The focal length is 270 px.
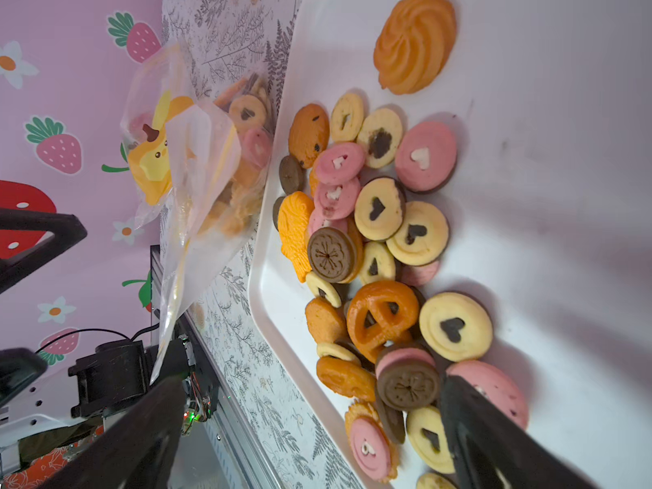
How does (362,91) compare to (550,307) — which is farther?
(362,91)

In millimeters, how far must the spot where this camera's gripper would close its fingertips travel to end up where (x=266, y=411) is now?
242

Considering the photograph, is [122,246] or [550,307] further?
[122,246]

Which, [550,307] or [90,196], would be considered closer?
[550,307]

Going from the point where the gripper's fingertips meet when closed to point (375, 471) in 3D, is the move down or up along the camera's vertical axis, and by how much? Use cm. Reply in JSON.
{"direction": "down", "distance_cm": 7.9}

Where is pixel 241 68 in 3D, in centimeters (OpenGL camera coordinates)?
(-8.9, 17.0, -27.6)

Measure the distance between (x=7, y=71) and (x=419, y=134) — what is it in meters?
0.642

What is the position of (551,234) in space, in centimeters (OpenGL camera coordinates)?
(8.8, 0.4, -11.2)

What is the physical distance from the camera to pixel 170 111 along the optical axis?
339 mm

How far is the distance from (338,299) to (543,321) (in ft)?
0.336

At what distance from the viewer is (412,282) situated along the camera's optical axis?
0.499ft

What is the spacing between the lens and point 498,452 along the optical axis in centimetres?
7.1

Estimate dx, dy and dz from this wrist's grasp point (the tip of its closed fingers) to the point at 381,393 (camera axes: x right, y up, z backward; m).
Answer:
(0.033, -0.022, -0.047)

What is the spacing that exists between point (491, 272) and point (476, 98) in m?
0.073

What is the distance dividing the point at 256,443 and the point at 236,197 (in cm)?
27.2

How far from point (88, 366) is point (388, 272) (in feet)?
1.367

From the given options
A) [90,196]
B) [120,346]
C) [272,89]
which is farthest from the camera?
[90,196]

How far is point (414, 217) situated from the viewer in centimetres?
14.2

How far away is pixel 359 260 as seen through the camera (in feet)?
0.531

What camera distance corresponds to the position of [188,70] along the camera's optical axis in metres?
0.364

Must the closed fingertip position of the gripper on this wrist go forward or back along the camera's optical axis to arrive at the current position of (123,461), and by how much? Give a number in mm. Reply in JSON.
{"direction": "back", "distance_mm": 31}

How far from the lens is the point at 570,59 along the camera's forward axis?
0.104 meters

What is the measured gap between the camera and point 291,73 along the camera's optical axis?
0.202 m

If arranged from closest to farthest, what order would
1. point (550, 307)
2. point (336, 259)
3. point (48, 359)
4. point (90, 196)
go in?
1. point (550, 307)
2. point (336, 259)
3. point (90, 196)
4. point (48, 359)

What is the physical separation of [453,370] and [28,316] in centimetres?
78.2

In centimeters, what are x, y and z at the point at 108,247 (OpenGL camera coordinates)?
(-48.5, -0.7, -58.2)

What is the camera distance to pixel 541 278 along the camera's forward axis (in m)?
0.116
